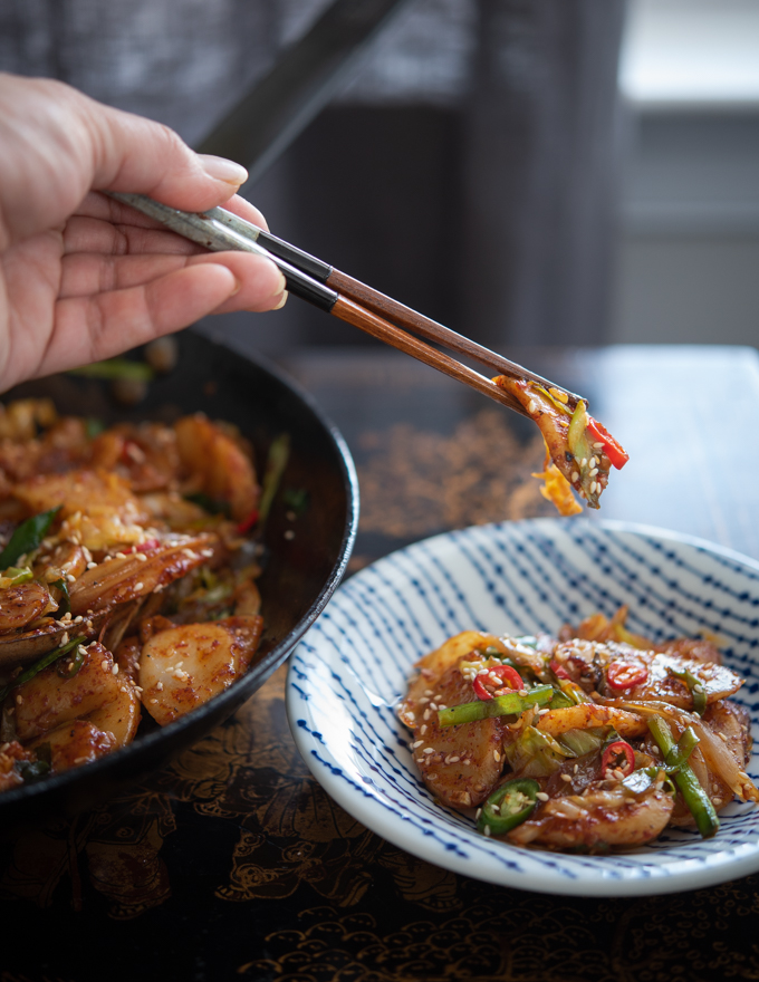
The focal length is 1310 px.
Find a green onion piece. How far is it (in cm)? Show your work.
Location: (687, 781)
Endpoints: (653, 716), (714, 834)
Apparent size = √((714 - 653)² + (834 - 716)²) = 133 px
True size ≈ 4.6 cm
Distance from the camera = focal length × true size / apparent size = 1310 × 4.6 / 133 = 45.3 cm
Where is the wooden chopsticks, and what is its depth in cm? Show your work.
Location: (347, 299)
Endpoints: (109, 195), (572, 406)
Apparent size = √((572 - 109)² + (406 - 195)²) = 509 px
True size ≈ 19.2 cm
Distance from the camera = focal length × true size / apparent size = 1310 × 19.2 / 509 = 49.4 cm
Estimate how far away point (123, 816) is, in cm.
48.5
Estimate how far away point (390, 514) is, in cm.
68.7
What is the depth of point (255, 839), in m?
0.478
